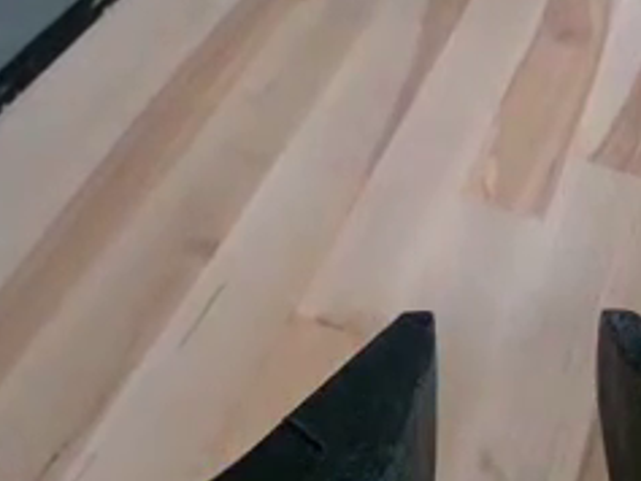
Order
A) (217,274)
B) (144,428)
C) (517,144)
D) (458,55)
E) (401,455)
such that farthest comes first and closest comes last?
(458,55) → (517,144) → (217,274) → (144,428) → (401,455)

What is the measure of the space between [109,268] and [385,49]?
0.657 feet

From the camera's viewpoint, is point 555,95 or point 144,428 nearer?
point 144,428

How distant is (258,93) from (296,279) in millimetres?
126

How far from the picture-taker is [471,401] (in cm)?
35.0

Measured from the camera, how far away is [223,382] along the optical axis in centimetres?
36.0

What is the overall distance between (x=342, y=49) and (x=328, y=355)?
20.2cm

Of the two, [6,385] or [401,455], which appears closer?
[401,455]

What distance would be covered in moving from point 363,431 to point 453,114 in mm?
400

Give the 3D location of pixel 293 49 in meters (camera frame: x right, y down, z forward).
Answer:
(-0.013, -0.107, 0.497)

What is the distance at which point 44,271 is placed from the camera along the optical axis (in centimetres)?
39.9

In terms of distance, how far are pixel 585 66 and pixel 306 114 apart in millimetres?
163

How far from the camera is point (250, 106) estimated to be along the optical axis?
467mm

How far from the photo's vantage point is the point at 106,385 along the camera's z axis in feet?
1.19

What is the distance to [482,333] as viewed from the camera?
1.220 feet

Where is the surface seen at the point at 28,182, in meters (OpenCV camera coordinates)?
(-0.133, -0.028, 0.434)

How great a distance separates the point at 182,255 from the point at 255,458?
33.6cm

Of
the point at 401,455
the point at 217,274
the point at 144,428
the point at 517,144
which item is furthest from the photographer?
the point at 517,144

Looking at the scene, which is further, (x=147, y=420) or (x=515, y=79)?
(x=515, y=79)

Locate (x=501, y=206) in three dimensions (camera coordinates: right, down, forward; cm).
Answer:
(8.8, -1.6, 41.8)

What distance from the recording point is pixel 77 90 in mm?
475

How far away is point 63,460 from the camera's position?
1.121 ft

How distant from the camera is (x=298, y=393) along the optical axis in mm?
356
